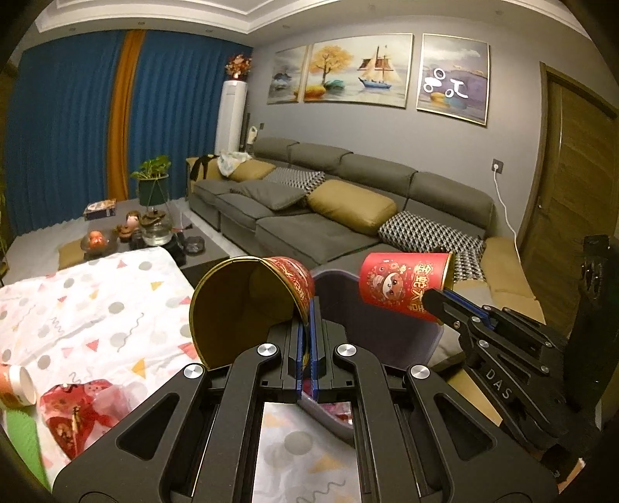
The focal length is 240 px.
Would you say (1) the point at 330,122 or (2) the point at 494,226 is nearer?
(2) the point at 494,226

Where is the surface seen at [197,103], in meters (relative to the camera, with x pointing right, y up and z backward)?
(-1.533, 2.005, -2.613)

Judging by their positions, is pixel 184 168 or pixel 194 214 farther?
pixel 184 168

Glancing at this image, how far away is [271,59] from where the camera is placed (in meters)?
2.497

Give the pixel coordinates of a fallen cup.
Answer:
(14, 387)

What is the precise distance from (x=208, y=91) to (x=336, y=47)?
6.197 ft

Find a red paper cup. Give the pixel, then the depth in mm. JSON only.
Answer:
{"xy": [248, 310], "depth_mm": 152}

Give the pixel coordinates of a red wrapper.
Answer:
[77,410]

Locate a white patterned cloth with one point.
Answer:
[97,302]

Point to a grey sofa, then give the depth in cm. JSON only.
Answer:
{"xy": [316, 237], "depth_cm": 140.7}

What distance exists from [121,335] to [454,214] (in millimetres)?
1801

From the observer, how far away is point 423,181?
60.69 inches

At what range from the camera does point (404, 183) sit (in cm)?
162.0

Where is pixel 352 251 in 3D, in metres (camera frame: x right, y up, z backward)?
(0.264, -0.029, -1.355)

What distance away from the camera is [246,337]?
143mm

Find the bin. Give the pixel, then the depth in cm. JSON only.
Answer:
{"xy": [371, 333], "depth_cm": 39.7}

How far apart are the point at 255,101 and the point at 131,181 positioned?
6.747 ft

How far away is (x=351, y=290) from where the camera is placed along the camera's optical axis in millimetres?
412

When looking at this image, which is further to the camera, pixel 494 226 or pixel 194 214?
pixel 194 214

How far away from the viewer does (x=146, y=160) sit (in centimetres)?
243.6

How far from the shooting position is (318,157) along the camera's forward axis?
2.110m

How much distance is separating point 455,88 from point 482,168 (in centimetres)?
69.0

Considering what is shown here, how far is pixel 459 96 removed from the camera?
1.286m
